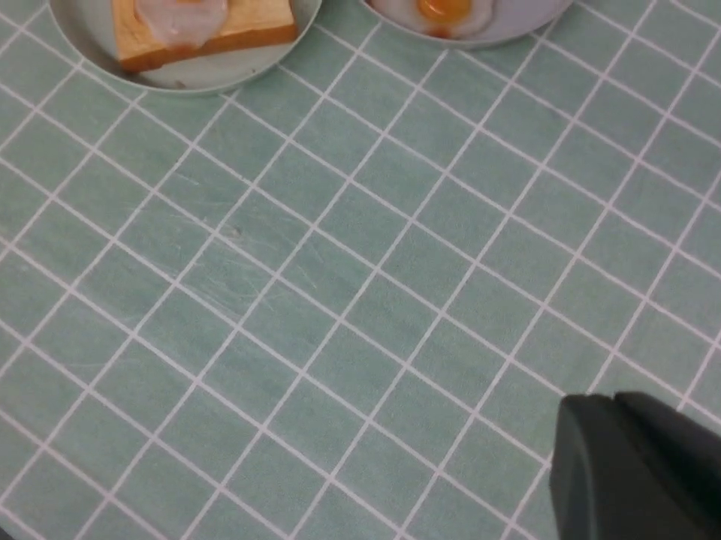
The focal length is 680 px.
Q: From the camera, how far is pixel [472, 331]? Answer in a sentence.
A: That's 42.6 centimetres.
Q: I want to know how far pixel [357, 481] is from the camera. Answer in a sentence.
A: The depth is 39.6 centimetres.
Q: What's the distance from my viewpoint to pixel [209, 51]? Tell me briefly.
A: 46.9 centimetres.
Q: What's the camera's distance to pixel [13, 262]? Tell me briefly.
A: 43.1 centimetres or so.
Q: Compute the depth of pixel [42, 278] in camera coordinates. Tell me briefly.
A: About 42.8 centimetres from the camera.
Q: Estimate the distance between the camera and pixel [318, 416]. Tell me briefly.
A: Depth: 40.7 centimetres.
